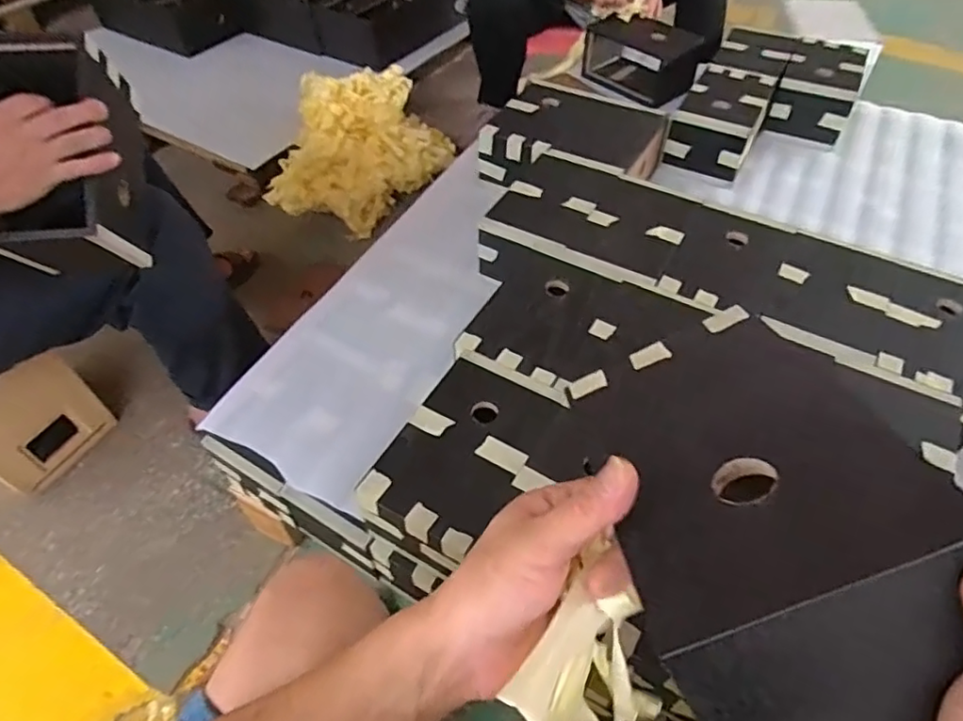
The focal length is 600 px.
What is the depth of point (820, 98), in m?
1.181
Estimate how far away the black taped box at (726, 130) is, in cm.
116.8
